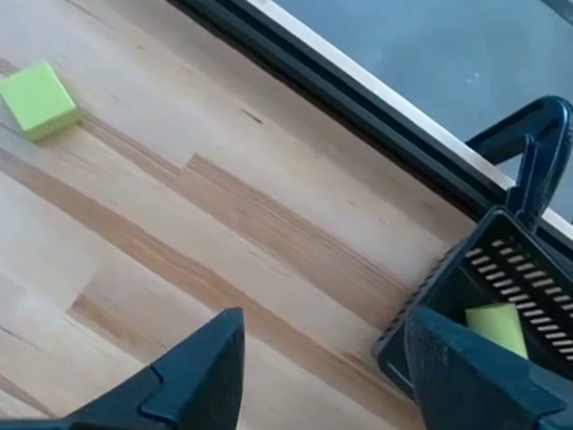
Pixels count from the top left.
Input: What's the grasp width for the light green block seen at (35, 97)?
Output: To grasp the light green block seen at (35, 97), the gripper must open about 3 centimeters.
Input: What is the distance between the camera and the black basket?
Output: The distance from the camera to the black basket is 27 centimeters.
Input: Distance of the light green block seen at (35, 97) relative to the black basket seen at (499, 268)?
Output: The estimated distance from the light green block seen at (35, 97) to the black basket seen at (499, 268) is 28 centimeters.
